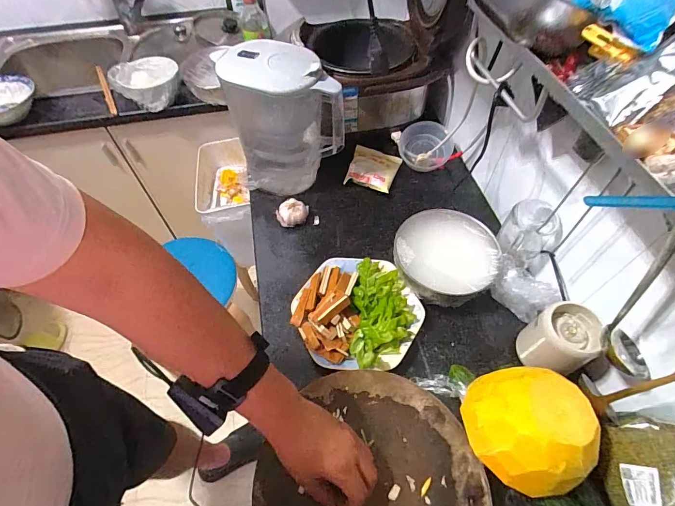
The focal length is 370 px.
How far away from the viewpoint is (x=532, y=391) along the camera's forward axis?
415 millimetres

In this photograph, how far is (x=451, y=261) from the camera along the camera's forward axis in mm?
593

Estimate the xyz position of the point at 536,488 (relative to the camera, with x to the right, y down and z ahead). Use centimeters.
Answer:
(22.8, 27.0, 41.8)

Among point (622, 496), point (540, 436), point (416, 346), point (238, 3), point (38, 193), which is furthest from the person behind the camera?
point (238, 3)

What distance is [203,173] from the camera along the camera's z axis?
101.4 cm

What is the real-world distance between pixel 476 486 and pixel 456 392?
0.371 ft

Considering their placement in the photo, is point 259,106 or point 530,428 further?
point 259,106

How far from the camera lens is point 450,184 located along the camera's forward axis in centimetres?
80.8

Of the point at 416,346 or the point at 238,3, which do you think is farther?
the point at 238,3

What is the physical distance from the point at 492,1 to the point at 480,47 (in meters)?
0.115

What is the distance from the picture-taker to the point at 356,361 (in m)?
0.553

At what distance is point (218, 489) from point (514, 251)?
1151mm

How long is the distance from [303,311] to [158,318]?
27.4 cm

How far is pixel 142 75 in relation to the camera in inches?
36.27

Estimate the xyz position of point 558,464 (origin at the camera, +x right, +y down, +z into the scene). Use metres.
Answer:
(0.234, 0.224, 0.387)

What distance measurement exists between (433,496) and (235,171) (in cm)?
90.7

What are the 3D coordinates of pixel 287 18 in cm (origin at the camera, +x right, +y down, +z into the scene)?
(-12.7, -60.3, 94.0)

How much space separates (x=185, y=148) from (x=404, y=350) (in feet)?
2.917

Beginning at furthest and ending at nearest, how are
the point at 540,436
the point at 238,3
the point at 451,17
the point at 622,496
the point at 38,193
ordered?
1. the point at 238,3
2. the point at 451,17
3. the point at 622,496
4. the point at 540,436
5. the point at 38,193

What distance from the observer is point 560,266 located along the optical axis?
0.572 m

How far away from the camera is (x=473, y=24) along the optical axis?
0.510 m

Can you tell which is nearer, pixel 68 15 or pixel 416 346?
pixel 416 346

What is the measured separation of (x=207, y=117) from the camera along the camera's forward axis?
3.300 ft
